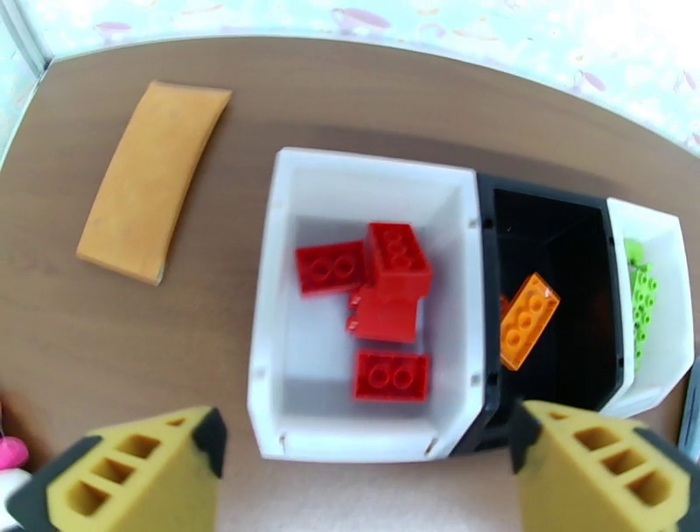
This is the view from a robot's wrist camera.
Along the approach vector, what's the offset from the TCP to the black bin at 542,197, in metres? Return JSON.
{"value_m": 0.15}
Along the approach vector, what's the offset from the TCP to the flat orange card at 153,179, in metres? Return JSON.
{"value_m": 0.19}
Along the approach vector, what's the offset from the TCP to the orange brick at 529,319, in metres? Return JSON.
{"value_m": 0.13}
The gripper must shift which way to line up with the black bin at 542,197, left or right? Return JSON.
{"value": "right"}
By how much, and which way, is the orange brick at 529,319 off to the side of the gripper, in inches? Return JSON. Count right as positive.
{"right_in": 5}
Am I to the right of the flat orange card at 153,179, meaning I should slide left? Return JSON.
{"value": true}
